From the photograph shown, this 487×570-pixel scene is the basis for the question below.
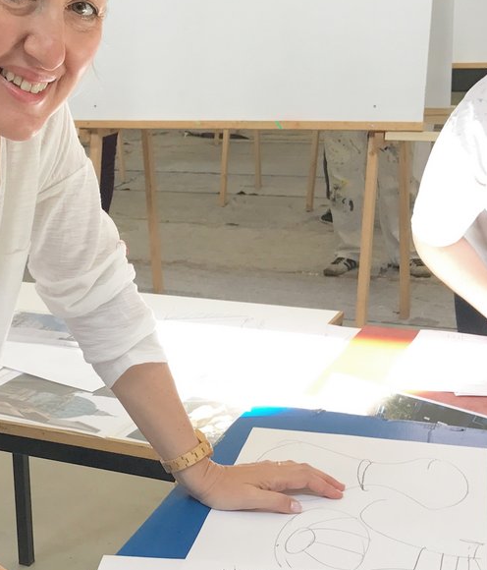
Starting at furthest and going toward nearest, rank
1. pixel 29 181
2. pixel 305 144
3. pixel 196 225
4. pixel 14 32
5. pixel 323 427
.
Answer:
pixel 305 144 > pixel 196 225 > pixel 323 427 > pixel 29 181 > pixel 14 32

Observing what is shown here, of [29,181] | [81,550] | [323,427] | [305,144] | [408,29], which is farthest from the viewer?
[305,144]

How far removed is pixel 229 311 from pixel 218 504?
2.67 feet

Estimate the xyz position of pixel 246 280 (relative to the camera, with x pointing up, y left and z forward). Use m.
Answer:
(0.02, -0.01, 4.25)

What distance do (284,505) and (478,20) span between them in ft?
13.1

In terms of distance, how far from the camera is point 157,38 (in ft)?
10.1

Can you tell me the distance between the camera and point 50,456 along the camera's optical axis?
4.29 feet

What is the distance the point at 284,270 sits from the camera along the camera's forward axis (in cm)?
440

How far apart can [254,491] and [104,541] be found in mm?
1324

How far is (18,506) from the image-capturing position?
2077 mm

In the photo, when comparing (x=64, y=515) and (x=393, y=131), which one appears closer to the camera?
(x=64, y=515)

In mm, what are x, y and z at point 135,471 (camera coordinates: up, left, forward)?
(-257, 148, 1274)

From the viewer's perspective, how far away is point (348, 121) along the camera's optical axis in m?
2.93

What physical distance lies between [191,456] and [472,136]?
0.90 metres

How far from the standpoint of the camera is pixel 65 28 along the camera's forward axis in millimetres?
807

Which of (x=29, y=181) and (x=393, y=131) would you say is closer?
(x=29, y=181)

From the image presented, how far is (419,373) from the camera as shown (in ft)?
4.67

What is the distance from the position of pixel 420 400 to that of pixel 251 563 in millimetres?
499

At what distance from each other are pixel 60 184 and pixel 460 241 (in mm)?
914

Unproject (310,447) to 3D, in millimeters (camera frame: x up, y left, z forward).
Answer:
(-202, -83, 1162)

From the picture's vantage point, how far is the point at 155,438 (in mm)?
1065

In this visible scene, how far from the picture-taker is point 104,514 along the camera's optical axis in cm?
235

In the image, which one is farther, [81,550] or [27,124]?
[81,550]
